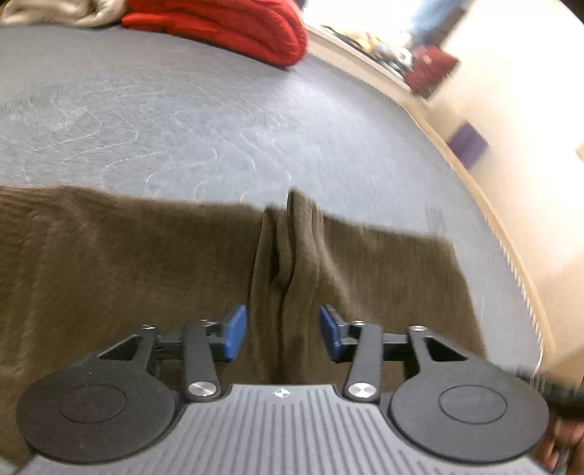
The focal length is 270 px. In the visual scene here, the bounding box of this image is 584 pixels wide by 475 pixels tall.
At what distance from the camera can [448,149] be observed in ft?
3.934

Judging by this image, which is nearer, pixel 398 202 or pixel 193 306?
pixel 193 306

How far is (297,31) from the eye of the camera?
66.1cm

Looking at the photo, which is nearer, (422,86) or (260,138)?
(260,138)

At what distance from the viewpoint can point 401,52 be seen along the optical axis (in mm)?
1355

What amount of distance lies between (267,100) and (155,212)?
476mm

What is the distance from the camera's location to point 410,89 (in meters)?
1.402

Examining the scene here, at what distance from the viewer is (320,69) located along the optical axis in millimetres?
1048

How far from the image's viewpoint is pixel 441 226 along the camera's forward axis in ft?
1.955

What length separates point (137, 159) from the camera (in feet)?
0.930

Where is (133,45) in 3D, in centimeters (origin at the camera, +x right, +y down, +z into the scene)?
(-38.3, -50.0, 47.0)

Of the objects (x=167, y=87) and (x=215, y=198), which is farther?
(x=167, y=87)

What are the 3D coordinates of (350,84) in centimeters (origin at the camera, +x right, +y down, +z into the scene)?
(31.8, -77.3, 113.9)

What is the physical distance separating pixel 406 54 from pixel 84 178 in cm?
192.2

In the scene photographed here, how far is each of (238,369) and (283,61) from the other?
34.65 inches

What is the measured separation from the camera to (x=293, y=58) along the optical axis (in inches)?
28.84

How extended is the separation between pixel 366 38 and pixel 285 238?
1.733m
